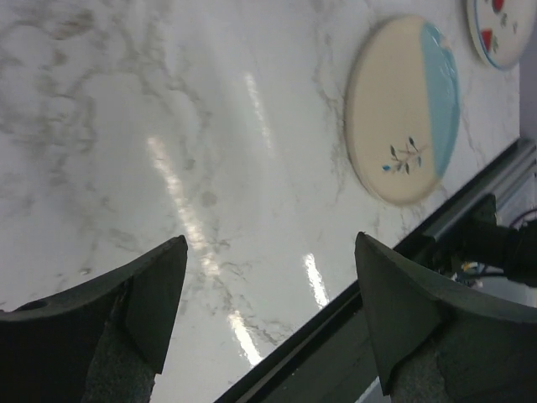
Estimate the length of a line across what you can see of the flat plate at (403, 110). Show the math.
Real span: about 21.0 cm
Opposite edges: (401, 17), (401, 205)
Span in the image = 205 - 17 = 188 px
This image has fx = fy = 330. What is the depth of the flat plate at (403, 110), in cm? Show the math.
Distance from the camera = focal length * real span / span in the image = 330 * 21.0 / 188 = 36.9 cm
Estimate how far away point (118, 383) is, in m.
0.084
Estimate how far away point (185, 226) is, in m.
0.245
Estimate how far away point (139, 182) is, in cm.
22.2
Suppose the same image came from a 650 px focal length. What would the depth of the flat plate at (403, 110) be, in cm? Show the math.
Distance from the camera = focal length * real span / span in the image = 650 * 21.0 / 188 = 72.6 cm
